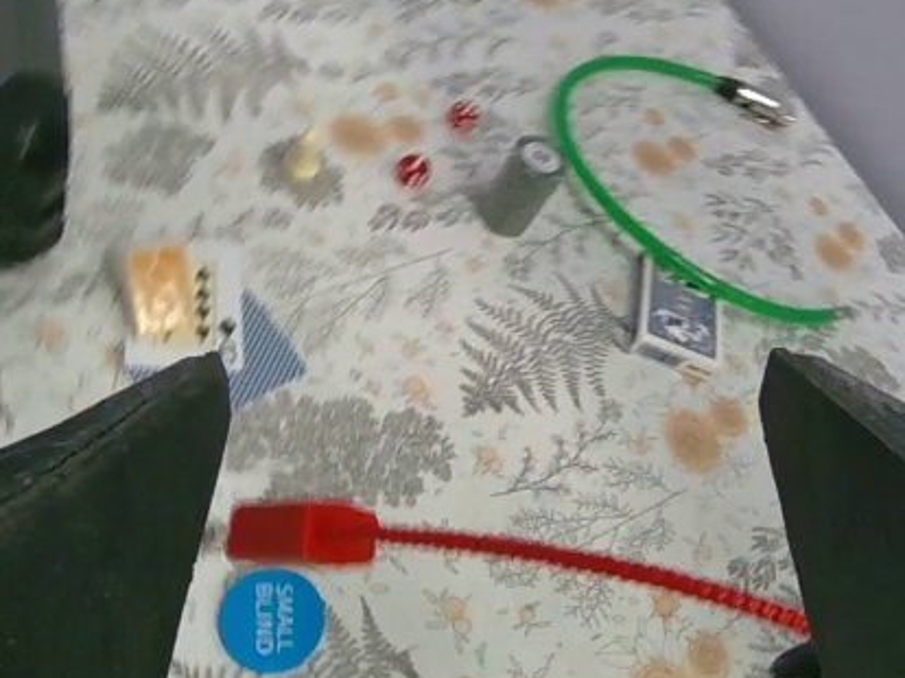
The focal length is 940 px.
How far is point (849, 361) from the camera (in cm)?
74.4
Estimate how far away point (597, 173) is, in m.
0.76
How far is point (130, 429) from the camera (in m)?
0.11
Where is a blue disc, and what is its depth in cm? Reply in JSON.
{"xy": [272, 613], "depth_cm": 45.0}
